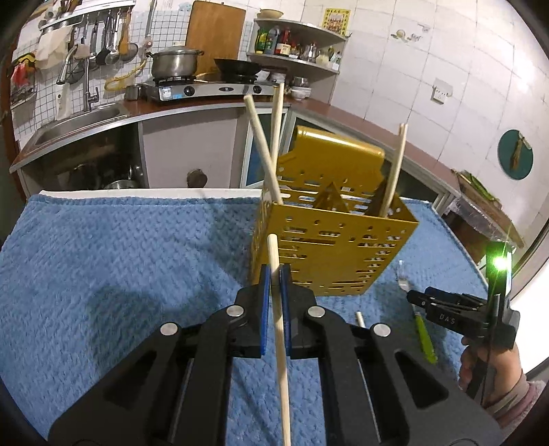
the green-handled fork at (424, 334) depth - 21 cm
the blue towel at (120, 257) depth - 22 cm
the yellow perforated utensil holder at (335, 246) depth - 18 cm
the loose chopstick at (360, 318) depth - 22 cm
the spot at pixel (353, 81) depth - 134 cm
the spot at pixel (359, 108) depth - 142 cm
